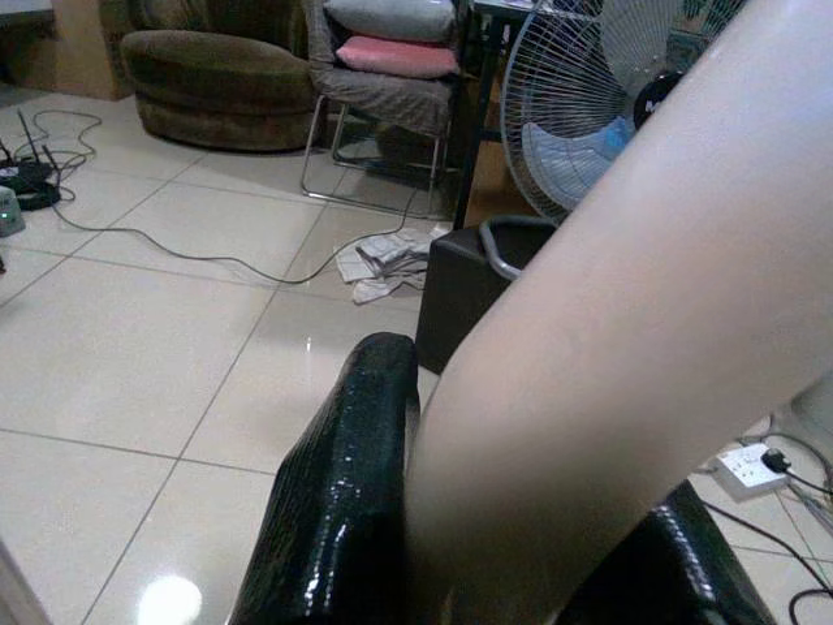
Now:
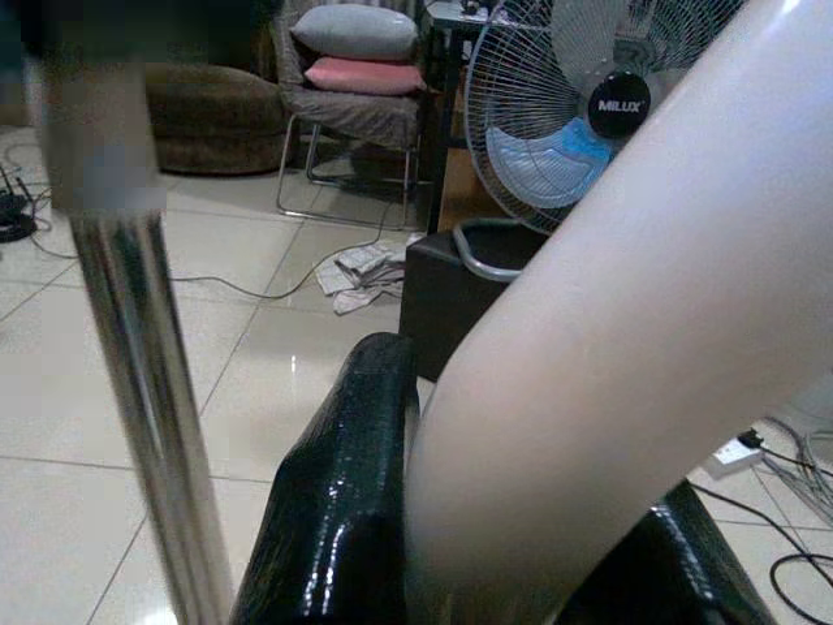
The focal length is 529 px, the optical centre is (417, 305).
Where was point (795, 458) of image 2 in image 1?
[823, 487]
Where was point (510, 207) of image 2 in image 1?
[542, 208]
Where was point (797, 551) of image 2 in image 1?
[819, 585]
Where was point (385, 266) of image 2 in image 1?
[408, 256]
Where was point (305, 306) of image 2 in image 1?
[323, 293]
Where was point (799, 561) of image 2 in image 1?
[821, 597]
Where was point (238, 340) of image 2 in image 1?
[255, 324]
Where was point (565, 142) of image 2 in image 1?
[606, 143]
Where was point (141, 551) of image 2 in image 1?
[145, 539]
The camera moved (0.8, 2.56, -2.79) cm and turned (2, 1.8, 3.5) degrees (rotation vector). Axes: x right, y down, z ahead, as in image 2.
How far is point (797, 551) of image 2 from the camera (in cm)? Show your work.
In image 1: (819, 585)
Lens distortion: small
Without the rotation = (819, 585) rotated by (-2, -1.8, -3.5) degrees = (817, 577)
Disparity in y = 577 − 551 = 26 px
Pixels from centre = 577 − 305 = 272 px
Depth = (focal length × move down − pixels from centre × move ahead) / disparity = (529 × 2.56 − 272 × (-2.79)) / 26 = (1354.24 − (-758.88)) / 26 = 2113.12 / 26 = 81.3 cm
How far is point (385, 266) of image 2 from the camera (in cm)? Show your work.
In image 1: (408, 256)
Lens distortion: small
Without the rotation = (408, 256) rotated by (-2, -1.8, -3.5) degrees = (389, 276)
Disparity in y = 276 − 266 = 10 px
Pixels from centre = 276 − 305 = -29 px
Depth = (focal length × move down − pixels from centre × move ahead) / disparity = (529 × 2.56 − (-29) × (-2.79)) / 10 = (1354.24 − 80.91) / 10 = 1273.33 / 10 = 127.3 cm
